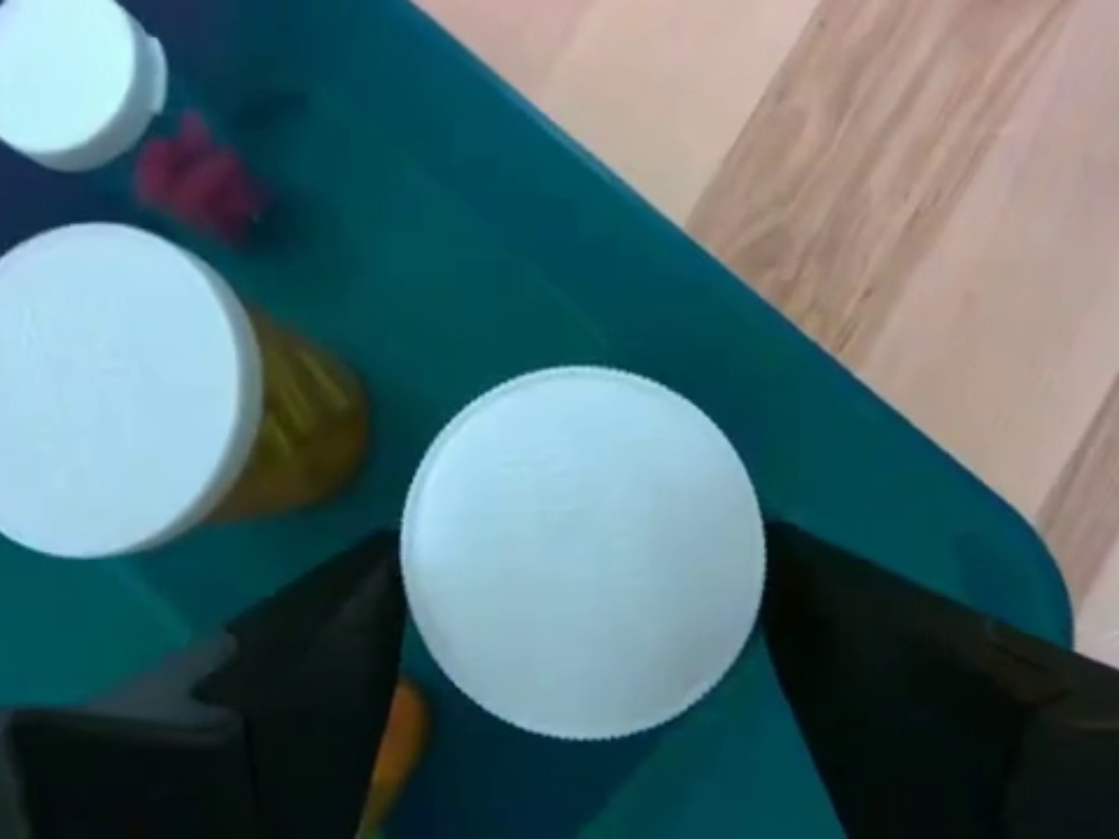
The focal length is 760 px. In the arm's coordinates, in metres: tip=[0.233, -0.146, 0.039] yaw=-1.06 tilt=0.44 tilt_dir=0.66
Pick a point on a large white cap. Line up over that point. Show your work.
Large white cap: at (583, 548)
Spot straight below the gripper: (575, 558)
Error right in the picture ≈ 0.001 m
Error up in the picture ≈ 0.003 m
Picture right, in the arm's axes = (cos(yaw), sin(yaw)) = (cos(-1.06), sin(-1.06)) = (0.489, -0.872)
Picture up, in the arm's axes = (-sin(yaw), cos(yaw)) = (0.872, 0.489)
Move = error right × picture right + error up × picture up = 0.001 × (0.489, -0.872) + 0.003 × (0.872, 0.489) = (0.003, 0.001) m
Target = tip + move = (0.233, -0.146) + (0.003, 0.001) = (0.236, -0.145) m
Distance to move = √(0.003² + 0.001²) = 0.003 m
Lined up to begin with (within 0.02 m)? 0.003 < 0.02, so yes
